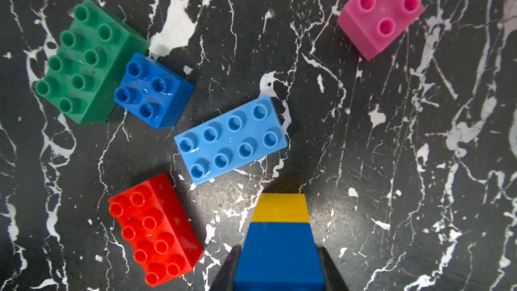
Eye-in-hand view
**depth of the wide light blue brick at pixel (x=242, y=135)**
The distance from the camera to the wide light blue brick at pixel (x=242, y=135) is 12.4 cm.

**how long is the thing, the wide light blue brick at pixel (x=242, y=135)**
The span of the wide light blue brick at pixel (x=242, y=135) along its longest direction is 6.4 cm.

